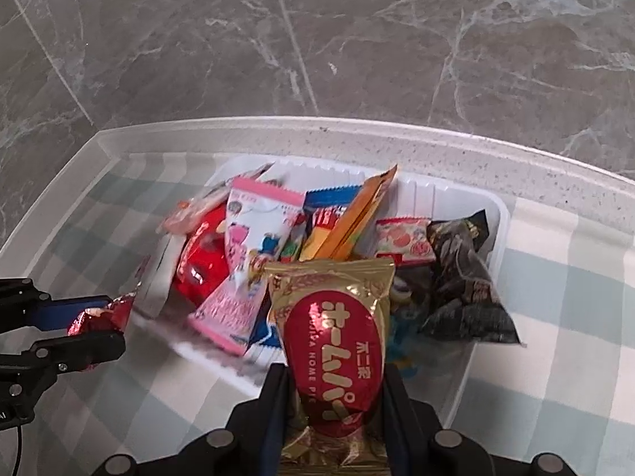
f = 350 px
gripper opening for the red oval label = 1.1 inches.
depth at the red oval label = 4.1 inches.
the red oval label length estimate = 1.8 inches.
